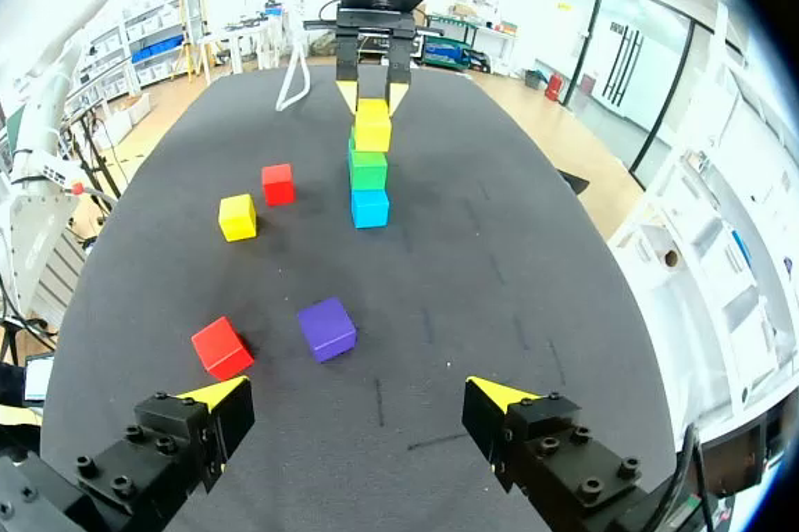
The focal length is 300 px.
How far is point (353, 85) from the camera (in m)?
0.239
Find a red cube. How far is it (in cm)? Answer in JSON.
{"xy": [223, 352], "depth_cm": 17.1}
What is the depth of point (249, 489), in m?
0.146
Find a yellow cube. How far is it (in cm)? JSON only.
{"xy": [238, 220], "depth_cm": 24.3}
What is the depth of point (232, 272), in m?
0.241
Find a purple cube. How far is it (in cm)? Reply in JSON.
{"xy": [327, 327], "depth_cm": 18.8}
